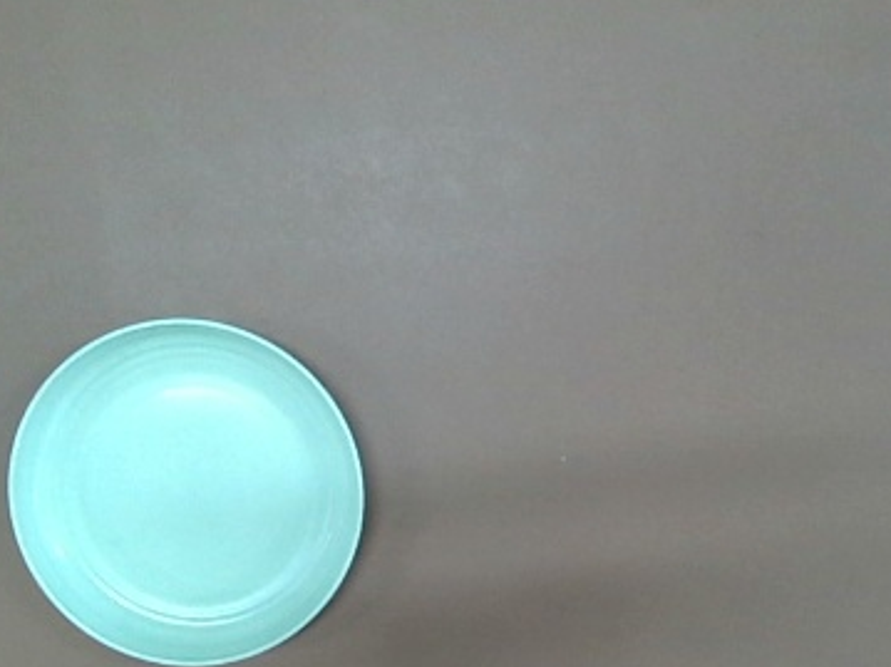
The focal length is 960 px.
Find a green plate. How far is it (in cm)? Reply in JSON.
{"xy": [187, 489], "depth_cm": 56.0}
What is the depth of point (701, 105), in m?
0.537
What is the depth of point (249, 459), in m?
0.558
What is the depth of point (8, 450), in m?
0.561
